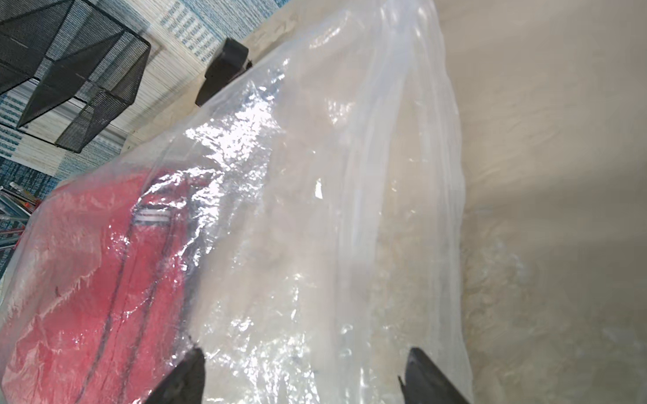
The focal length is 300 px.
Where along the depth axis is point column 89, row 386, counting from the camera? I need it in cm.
24.4cm from the camera.
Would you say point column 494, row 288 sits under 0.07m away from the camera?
nope
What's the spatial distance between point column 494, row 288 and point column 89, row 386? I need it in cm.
Straight line: 31.9cm.
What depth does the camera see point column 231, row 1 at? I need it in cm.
The camera is 44.7cm from point column 231, row 1.
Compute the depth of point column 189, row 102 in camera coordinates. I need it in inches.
Roughly 21.0in.
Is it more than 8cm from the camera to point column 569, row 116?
yep
